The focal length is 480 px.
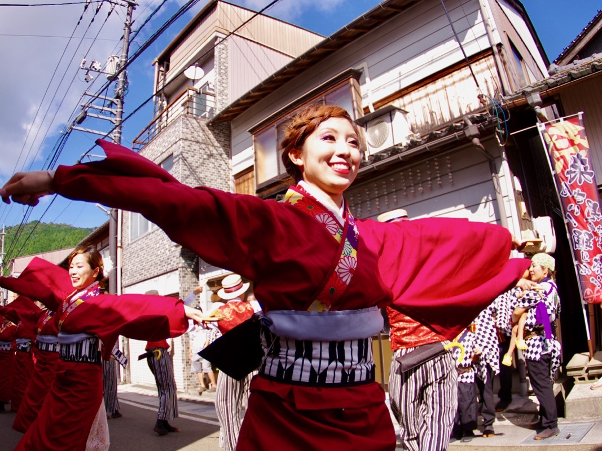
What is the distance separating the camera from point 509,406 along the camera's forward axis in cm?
674

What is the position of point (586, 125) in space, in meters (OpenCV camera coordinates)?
(4.86, -1.71, 8.29)

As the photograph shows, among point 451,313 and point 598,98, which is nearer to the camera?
point 451,313

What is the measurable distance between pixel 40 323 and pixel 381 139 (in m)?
6.81

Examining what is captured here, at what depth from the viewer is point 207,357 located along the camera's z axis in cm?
239

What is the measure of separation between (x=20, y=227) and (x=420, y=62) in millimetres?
16928

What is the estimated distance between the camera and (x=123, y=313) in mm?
4396

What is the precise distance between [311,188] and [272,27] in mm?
17253

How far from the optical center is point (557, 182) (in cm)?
695

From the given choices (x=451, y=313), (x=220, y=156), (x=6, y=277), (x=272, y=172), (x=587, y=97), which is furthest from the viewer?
(x=220, y=156)

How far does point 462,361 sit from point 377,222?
3.49 meters

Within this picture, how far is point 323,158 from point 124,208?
1036 mm

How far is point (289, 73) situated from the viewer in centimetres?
1267

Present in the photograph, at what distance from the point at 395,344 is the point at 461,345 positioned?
138 centimetres

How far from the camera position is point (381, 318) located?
2235 mm

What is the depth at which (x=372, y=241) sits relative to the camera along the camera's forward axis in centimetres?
247

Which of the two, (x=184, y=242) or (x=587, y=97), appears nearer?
(x=184, y=242)

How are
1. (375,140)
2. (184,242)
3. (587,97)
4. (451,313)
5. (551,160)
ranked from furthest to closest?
(375,140), (587,97), (551,160), (451,313), (184,242)

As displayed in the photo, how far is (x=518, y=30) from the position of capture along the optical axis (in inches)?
423

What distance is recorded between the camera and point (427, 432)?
3.81 meters

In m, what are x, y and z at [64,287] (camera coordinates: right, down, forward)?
(-2.63, 0.69, 5.35)

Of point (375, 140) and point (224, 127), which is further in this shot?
point (224, 127)

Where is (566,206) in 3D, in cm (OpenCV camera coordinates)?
(369, -26, 675)
